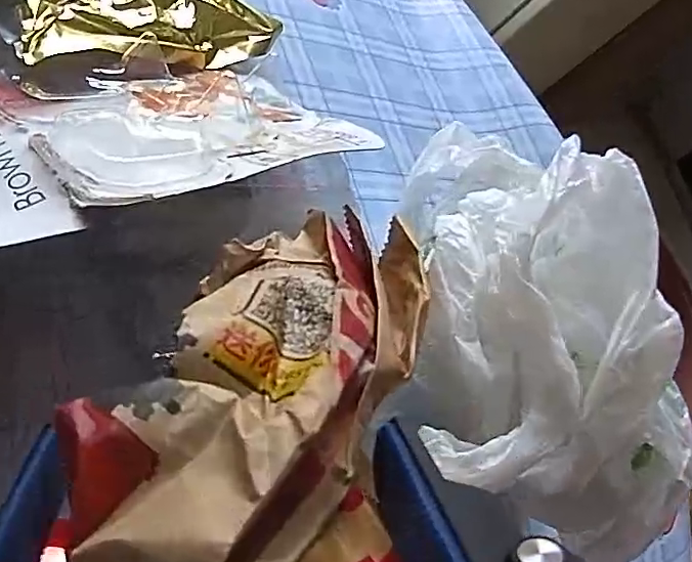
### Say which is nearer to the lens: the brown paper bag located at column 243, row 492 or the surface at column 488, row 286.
the brown paper bag located at column 243, row 492

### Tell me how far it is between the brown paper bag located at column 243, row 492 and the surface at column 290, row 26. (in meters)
about 0.294 m

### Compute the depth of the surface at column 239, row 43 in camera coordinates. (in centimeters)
about 27.1 cm

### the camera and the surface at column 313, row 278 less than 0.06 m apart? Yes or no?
no

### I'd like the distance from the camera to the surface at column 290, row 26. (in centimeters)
about 32.5 cm

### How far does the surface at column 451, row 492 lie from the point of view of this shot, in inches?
about 3.6 in

